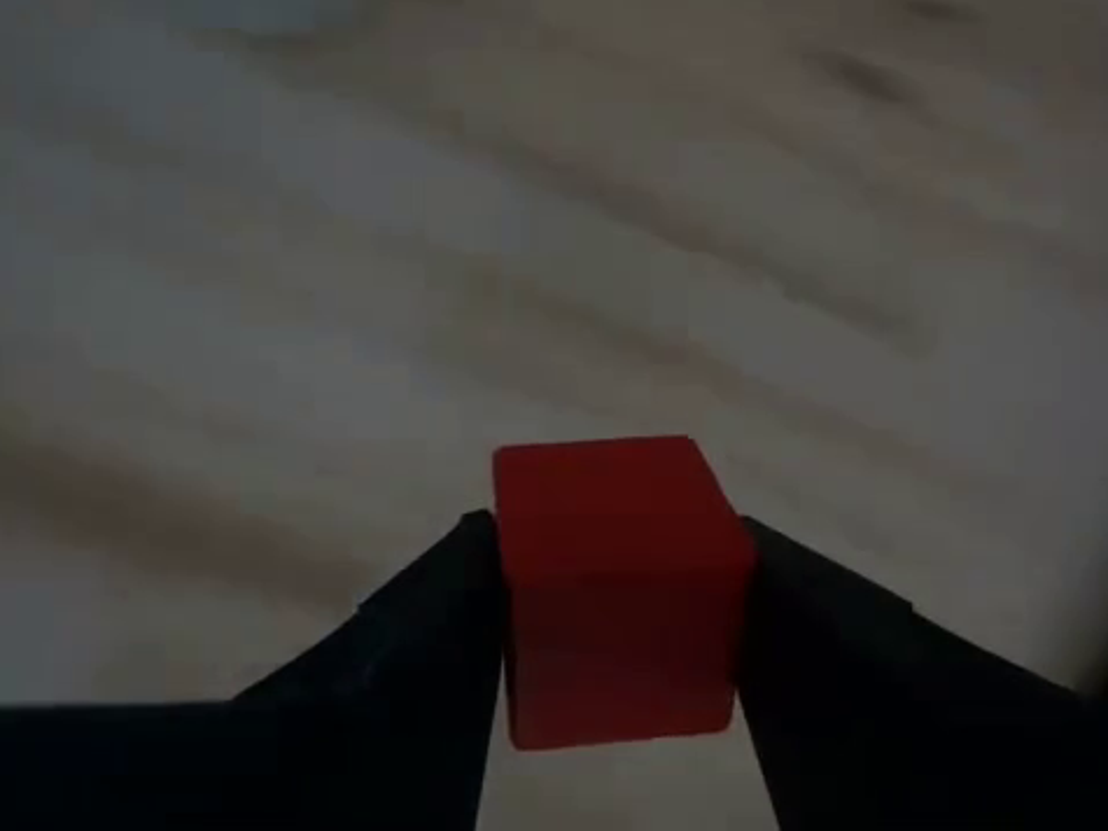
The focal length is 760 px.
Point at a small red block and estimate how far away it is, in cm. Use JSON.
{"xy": [621, 584], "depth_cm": 8.9}
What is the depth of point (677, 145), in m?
0.18
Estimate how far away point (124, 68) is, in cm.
18.3
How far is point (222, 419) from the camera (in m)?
0.20
